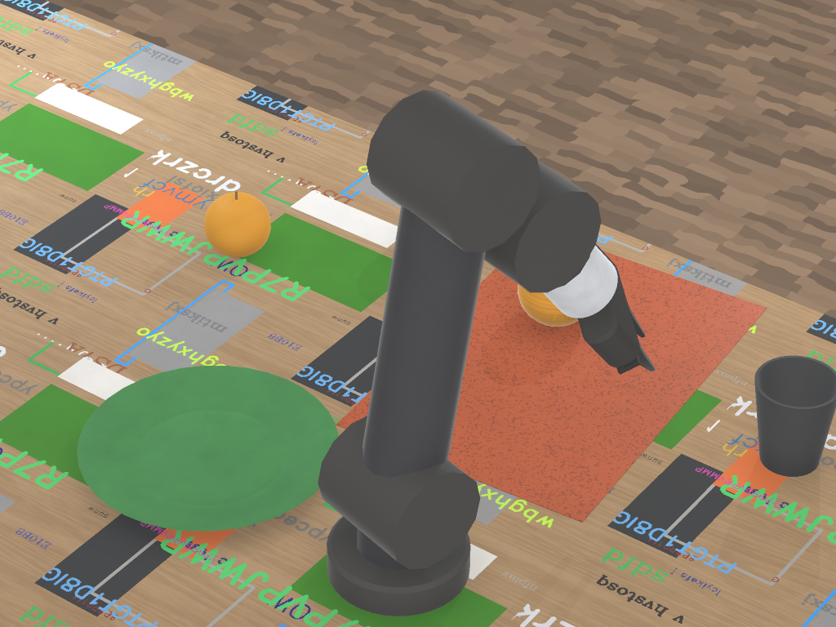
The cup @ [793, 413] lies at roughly 2.50 m from the camera.
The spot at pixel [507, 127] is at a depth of 4.32 m.
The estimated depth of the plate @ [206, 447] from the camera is 2.58 m.
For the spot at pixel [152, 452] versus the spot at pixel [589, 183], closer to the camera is the spot at pixel [152, 452].
